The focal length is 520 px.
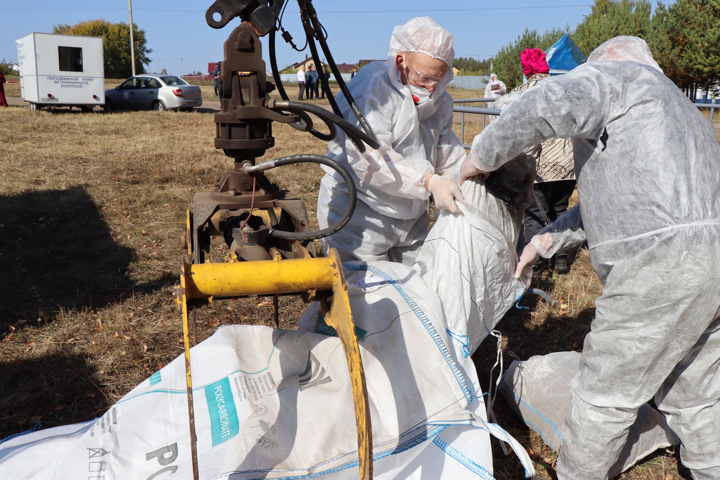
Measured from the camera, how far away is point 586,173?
171 centimetres

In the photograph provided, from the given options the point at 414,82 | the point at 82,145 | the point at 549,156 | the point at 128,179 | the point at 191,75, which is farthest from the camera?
the point at 191,75

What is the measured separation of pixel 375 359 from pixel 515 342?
1664 mm

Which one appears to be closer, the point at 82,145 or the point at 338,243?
the point at 338,243

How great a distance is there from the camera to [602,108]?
5.10 ft

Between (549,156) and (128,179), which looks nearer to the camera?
(549,156)

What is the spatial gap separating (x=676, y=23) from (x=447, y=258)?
72.7 feet

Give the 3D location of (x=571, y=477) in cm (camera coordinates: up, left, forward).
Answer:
(-87, -77, 189)

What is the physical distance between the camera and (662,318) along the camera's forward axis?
5.16 feet

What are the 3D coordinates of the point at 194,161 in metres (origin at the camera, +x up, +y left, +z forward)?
(1.14, 2.39, 7.47)

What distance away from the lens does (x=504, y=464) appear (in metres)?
2.16

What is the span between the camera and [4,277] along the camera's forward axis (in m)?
3.77

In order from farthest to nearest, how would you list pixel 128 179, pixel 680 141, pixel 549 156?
pixel 128 179 → pixel 549 156 → pixel 680 141

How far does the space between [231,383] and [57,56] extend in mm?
14915

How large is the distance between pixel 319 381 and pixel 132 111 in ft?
47.5

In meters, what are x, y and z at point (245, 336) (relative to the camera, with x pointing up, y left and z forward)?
(-0.39, 0.47, 2.11)

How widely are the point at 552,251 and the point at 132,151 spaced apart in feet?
24.8

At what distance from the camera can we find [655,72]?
160cm

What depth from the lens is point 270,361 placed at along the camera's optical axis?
1.96m

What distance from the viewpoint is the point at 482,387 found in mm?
2803

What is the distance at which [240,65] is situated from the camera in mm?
1557

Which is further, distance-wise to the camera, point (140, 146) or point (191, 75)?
point (191, 75)

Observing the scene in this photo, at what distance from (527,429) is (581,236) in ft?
3.10
